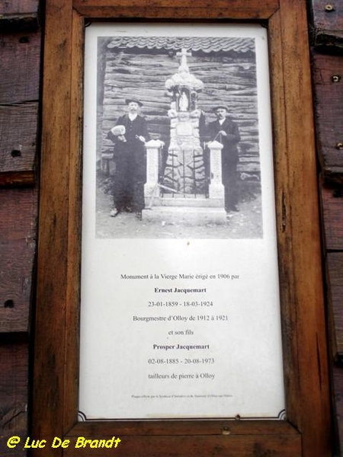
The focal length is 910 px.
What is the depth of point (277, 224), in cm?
96.8
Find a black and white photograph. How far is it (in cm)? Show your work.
Location: (177, 137)
Endpoints: (172, 36), (183, 236)
Size in the image = √((183 - 172)² + (236 - 36)²) = 200 px
True size ≈ 21.8 cm
Distance = focal length × true size / size in the image = 910 × 21.8 / 200 = 99.2 cm
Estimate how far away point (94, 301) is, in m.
0.948
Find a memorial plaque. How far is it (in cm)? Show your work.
Location: (180, 236)
Endpoints: (174, 26), (183, 416)
Size in the image = √((183 - 174)² + (416 - 26)²) = 390 px
True size ≈ 41.4 cm
Distance = focal length × true size / size in the image = 910 × 41.4 / 390 = 96.6 cm
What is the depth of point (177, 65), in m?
1.016
